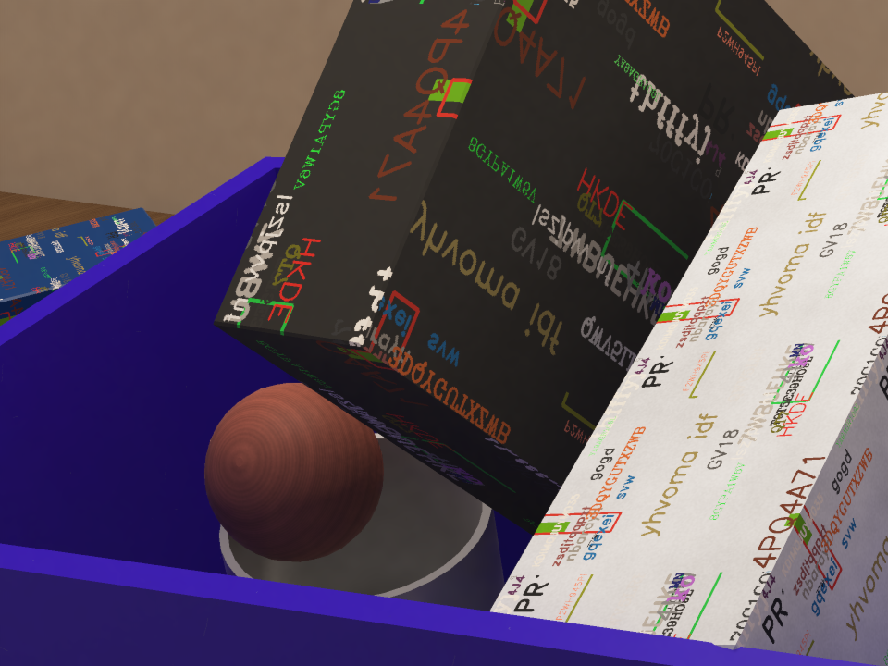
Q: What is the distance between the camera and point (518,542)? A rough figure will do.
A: around 89 cm
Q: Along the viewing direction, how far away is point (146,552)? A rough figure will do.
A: around 82 cm
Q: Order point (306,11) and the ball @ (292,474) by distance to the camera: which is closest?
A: the ball @ (292,474)
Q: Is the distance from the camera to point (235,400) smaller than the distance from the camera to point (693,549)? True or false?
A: false
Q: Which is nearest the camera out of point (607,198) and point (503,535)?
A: point (607,198)
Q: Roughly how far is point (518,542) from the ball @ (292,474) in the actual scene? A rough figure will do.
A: around 16 cm
